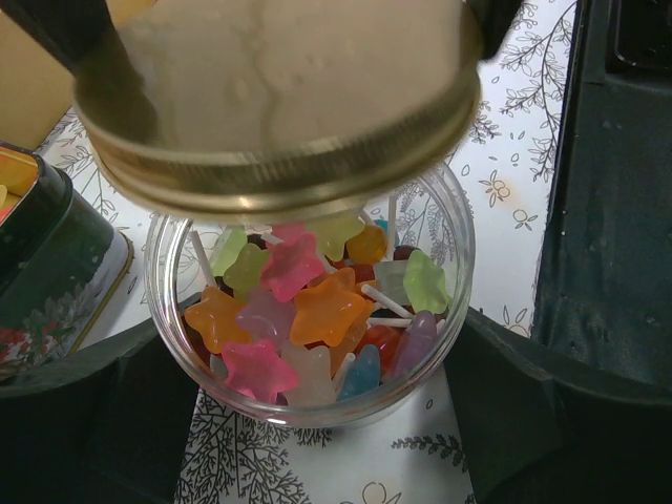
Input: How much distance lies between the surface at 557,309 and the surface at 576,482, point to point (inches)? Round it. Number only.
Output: 4
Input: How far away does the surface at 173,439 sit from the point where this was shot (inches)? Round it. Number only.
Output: 4
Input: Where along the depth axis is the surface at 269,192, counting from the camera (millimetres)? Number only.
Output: 61
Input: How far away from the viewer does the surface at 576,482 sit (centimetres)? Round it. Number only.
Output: 7
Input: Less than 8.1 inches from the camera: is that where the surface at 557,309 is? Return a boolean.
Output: True
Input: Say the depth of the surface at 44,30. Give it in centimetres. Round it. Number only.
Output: 8
